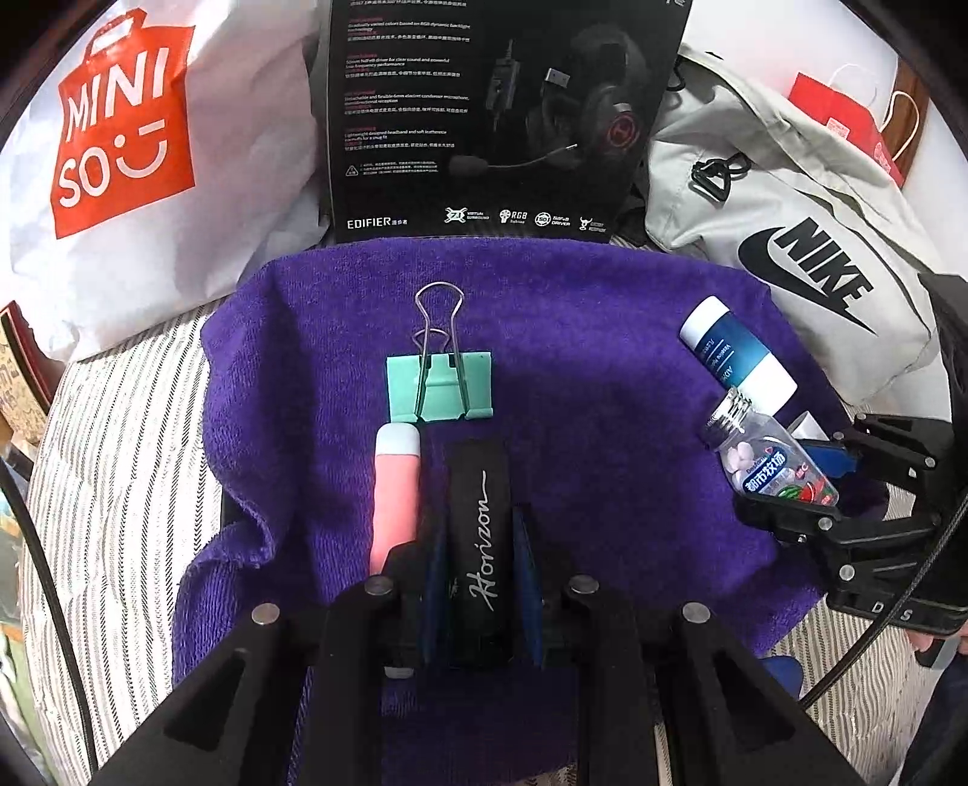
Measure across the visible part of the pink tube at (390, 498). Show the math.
Real span ~ 1.6 cm
Opposite edges: (373, 498), (419, 500)
Span in the image = sqrt((419 - 373)**2 + (500 - 498)**2) = 46 px
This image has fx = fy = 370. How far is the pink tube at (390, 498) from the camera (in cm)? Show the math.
Depth = focal length * real span / span in the image = 370 * 1.6 / 46 = 12.9 cm
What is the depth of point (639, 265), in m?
0.20
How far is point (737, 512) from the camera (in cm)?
14.4
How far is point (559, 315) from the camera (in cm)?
19.4
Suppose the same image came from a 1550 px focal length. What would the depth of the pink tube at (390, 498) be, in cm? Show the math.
Depth = focal length * real span / span in the image = 1550 * 1.6 / 46 = 53.9 cm
